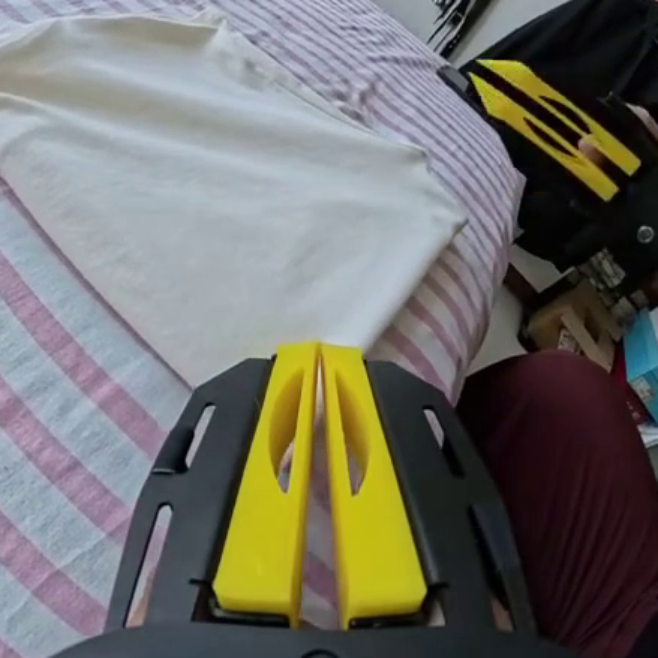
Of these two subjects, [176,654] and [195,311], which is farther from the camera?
[195,311]

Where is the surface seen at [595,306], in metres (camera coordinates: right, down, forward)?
(1.475, -0.133, 2.076)

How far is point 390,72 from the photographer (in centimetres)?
70.7

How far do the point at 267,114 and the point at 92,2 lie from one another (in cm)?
34.0

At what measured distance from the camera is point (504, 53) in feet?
4.76

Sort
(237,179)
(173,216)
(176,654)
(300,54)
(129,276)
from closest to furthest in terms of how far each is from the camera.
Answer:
1. (176,654)
2. (129,276)
3. (173,216)
4. (237,179)
5. (300,54)

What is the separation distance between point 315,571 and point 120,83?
416 millimetres

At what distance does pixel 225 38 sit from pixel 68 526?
0.51 metres

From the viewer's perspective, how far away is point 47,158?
0.815 feet

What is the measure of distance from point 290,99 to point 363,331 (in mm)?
289

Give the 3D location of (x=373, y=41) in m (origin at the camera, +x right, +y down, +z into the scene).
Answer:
(0.100, -0.602, 0.769)

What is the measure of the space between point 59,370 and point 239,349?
0.11 m

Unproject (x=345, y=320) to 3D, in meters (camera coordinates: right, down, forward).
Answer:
(0.012, -0.007, 0.305)

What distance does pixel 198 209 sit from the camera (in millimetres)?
301

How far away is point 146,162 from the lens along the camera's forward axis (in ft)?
0.97

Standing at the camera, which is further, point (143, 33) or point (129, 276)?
point (143, 33)

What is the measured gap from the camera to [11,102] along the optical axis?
9.63 inches

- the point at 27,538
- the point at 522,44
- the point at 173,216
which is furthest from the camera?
the point at 522,44

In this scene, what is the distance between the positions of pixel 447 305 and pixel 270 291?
0.636ft

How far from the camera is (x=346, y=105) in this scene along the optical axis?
0.57 metres

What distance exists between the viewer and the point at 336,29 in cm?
71.1

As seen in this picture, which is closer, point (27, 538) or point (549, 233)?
point (27, 538)

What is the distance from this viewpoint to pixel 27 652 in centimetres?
12.8
